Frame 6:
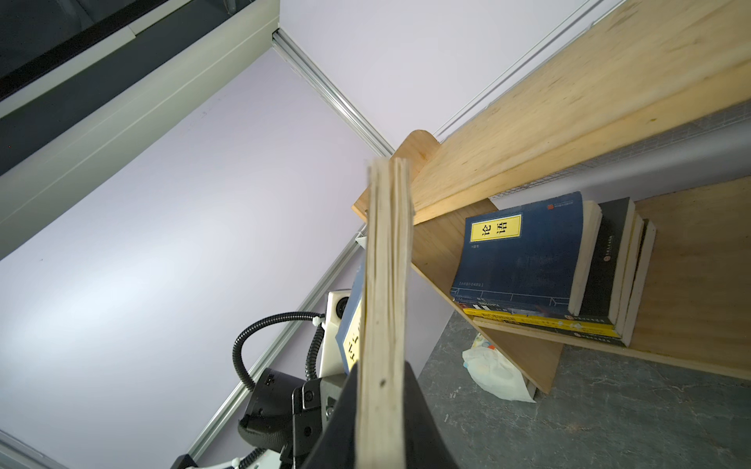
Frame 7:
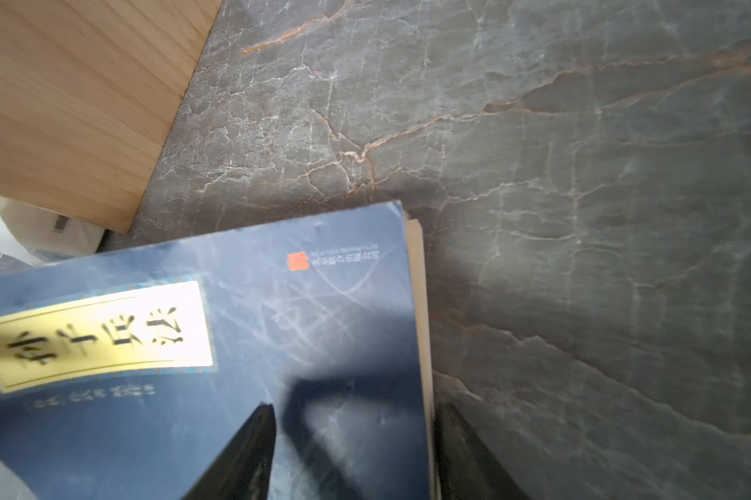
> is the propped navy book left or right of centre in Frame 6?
Right
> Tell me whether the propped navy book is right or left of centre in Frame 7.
Left
